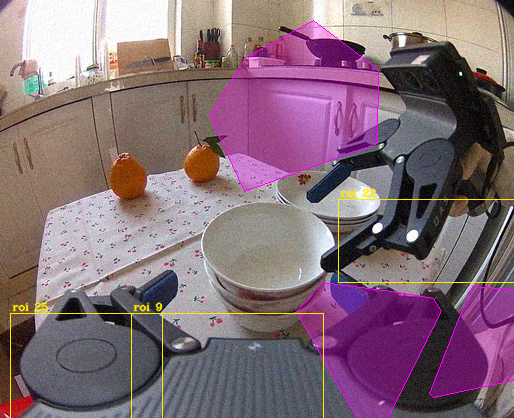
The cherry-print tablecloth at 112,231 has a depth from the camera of 0.357 m.
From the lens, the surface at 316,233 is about 0.221 m away.
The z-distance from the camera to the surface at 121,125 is 0.913 m.
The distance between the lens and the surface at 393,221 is 0.128 m.
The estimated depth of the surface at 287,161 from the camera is 1.241 m.
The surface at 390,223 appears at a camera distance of 0.128 m.
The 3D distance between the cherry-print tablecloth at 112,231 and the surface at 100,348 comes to 0.370 m.
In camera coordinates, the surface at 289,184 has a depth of 0.445 m.
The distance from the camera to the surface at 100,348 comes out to 0.047 m.
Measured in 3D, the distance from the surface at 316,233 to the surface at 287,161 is 1.071 m.
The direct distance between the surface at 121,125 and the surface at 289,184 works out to 0.890 m.
